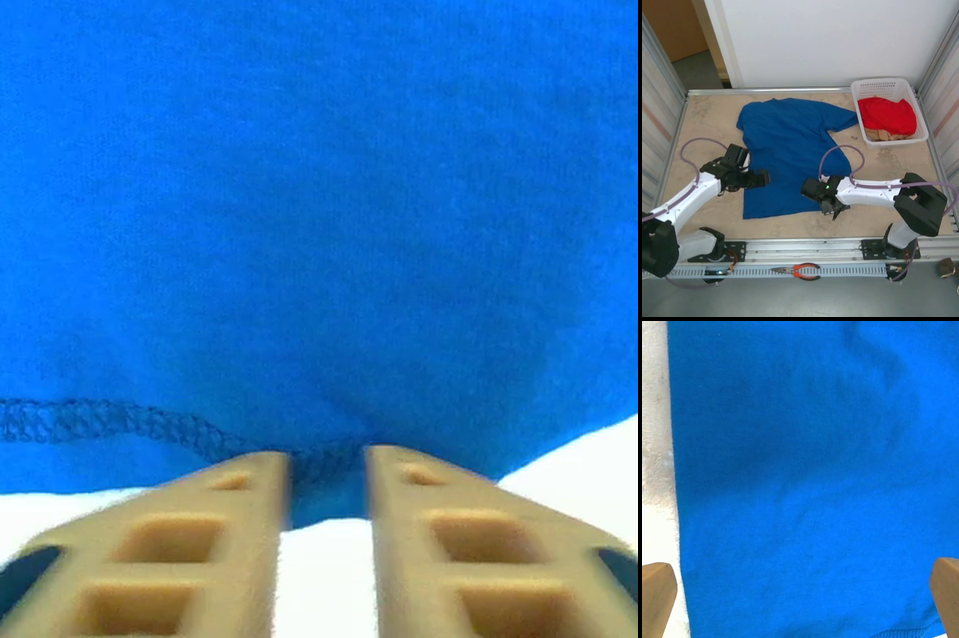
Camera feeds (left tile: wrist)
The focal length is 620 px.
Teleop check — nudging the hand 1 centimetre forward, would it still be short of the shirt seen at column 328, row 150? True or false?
true
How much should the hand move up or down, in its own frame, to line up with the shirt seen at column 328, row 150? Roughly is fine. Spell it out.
up four centimetres
